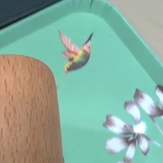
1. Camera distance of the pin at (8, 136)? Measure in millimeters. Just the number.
78
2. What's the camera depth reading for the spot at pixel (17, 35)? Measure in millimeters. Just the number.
311
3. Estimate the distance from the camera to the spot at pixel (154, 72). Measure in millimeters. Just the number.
326
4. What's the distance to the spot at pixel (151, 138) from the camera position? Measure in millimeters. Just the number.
296
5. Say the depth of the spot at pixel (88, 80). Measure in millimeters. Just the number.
309
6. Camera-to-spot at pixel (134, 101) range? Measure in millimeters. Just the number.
309
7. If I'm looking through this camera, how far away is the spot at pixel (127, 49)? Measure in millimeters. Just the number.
332
